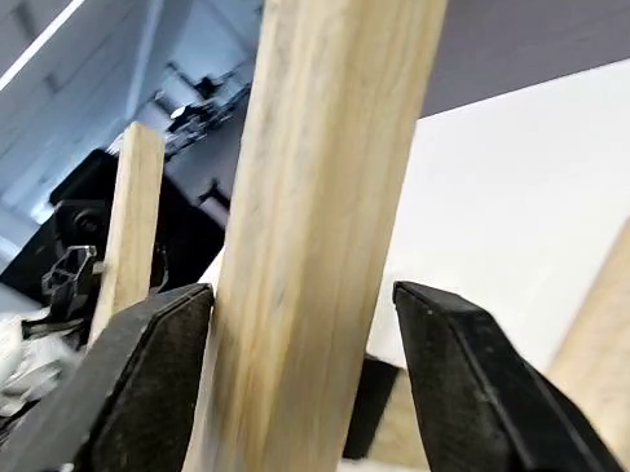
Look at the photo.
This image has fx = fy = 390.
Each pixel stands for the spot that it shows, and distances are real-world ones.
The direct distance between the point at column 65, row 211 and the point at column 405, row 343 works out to 0.25 m.
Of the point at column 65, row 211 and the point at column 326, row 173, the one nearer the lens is the point at column 326, row 173.
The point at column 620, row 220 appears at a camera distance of 0.24 m.
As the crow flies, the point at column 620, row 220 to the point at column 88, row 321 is 0.34 m.
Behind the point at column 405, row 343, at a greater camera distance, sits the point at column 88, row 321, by 0.16 m.
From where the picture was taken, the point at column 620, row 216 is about 0.25 m away.
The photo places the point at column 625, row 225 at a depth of 0.24 m.
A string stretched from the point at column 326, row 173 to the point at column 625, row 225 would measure 0.24 m.
